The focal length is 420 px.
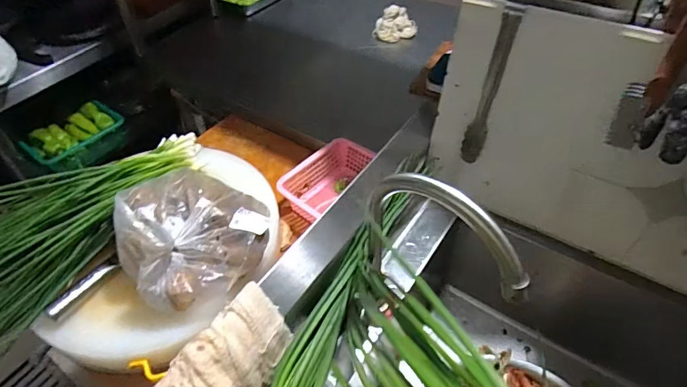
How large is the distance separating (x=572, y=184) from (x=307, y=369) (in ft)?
1.406

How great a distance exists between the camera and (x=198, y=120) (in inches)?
48.74

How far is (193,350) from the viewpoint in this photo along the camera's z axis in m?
0.403

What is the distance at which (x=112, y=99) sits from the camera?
115.5 cm

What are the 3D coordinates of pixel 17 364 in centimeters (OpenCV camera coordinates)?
(-98.8, 51.6, 123.4)

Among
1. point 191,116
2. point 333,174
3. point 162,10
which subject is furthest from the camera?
point 191,116

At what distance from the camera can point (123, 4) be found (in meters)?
0.970

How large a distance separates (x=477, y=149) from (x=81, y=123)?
105.2cm

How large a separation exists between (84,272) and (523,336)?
0.721 m

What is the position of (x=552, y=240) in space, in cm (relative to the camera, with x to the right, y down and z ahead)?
(31.3, 7.0, 65.7)

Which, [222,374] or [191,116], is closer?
[222,374]

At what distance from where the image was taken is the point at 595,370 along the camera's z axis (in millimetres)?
731

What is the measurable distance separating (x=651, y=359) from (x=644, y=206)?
307mm

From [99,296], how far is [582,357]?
2.525 feet

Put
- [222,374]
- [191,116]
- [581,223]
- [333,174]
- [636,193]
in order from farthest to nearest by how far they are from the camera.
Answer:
[191,116]
[333,174]
[581,223]
[636,193]
[222,374]

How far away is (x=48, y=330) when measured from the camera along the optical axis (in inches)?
21.33

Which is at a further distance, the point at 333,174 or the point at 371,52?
the point at 371,52

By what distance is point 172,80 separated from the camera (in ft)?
3.978

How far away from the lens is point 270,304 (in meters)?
0.462

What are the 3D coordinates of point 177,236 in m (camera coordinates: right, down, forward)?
(-0.222, 0.057, 0.552)

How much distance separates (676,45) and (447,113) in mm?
262

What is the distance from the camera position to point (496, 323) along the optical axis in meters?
0.781

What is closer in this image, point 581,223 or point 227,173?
point 581,223
